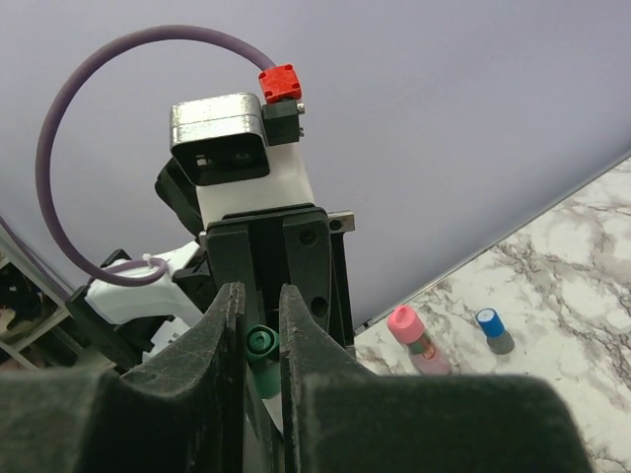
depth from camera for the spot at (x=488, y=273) It's 29.1 inches away.
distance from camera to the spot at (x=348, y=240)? 30.9 inches from the camera.
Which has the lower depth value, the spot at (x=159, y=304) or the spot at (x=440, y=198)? Should be the spot at (x=159, y=304).
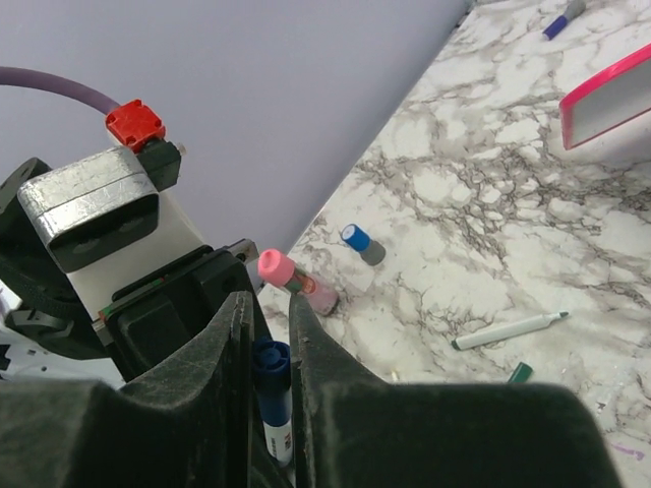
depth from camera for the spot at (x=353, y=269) It's 25.5 inches away.
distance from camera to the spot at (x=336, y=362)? 3.4 inches from the camera.
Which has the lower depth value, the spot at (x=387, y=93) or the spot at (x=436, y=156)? Should be the spot at (x=436, y=156).
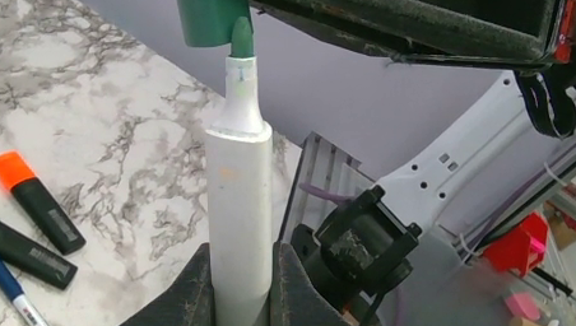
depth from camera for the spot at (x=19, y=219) It's 17.8 inches away.
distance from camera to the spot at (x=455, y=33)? 4.5 inches from the camera.
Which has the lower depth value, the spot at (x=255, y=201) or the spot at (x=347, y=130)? Should be the spot at (x=255, y=201).
